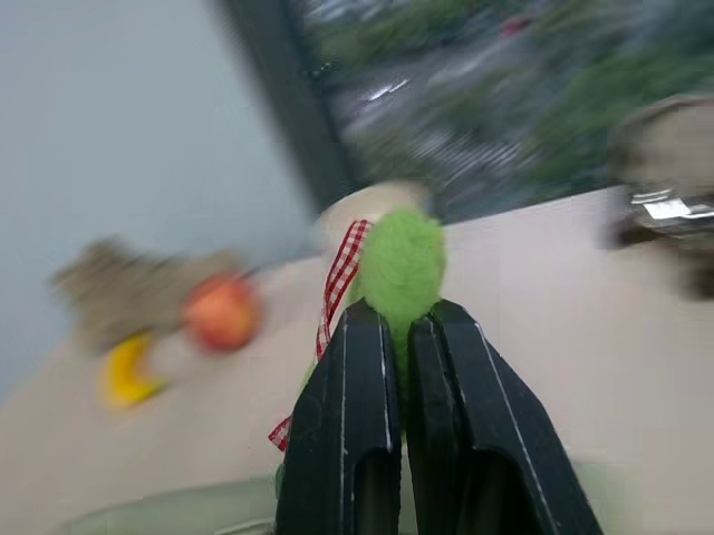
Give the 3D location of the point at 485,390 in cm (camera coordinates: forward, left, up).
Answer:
(6.5, -2.0, -1.8)

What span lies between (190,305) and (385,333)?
44.9 centimetres

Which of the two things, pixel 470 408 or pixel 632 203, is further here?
pixel 632 203

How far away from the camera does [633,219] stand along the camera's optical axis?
15.91 inches

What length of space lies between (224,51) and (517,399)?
70.0cm

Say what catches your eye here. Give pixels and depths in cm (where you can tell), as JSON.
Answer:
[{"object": "green plush keychain", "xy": [402, 262], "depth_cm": 9.4}, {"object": "red-checked ribbon", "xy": [340, 280]}]

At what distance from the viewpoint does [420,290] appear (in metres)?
0.091

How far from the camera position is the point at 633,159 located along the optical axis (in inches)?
15.25

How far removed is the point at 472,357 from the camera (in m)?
0.070

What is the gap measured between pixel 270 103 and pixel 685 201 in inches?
21.71

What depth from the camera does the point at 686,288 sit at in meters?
0.356

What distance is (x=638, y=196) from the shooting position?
39.4cm

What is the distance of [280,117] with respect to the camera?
27.07 inches

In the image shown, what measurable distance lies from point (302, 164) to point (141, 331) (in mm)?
346

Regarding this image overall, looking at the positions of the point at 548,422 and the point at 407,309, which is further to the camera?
the point at 407,309

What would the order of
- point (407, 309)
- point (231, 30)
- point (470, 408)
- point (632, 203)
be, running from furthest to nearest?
point (231, 30), point (632, 203), point (407, 309), point (470, 408)

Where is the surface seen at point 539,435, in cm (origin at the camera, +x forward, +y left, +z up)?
(6.0, -2.6, -2.3)

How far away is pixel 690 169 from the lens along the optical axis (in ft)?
1.168
